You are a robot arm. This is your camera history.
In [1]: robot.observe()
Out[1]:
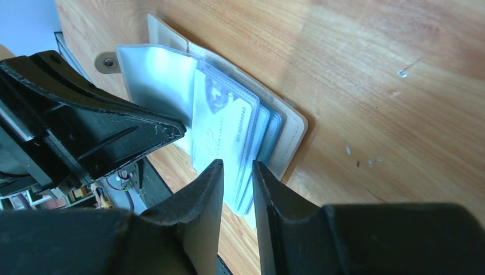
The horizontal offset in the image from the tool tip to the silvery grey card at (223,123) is 0.2 in to the left.
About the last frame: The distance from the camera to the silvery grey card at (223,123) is 6.2 in.
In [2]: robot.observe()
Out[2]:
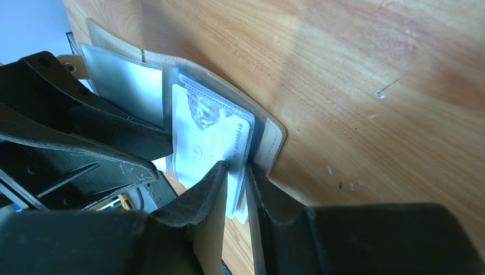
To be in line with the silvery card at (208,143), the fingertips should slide 0.5 in to the left.
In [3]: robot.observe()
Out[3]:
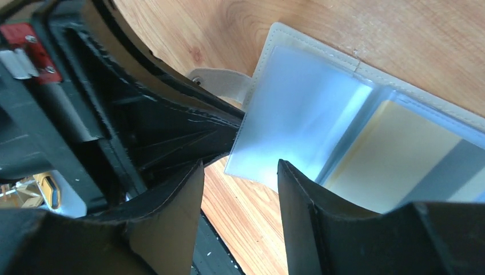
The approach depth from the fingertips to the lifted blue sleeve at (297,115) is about 0.8 in.
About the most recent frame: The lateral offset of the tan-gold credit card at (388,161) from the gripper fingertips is 3.3 in to the right.
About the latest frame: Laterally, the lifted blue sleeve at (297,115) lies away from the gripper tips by 1.6 in to the right.
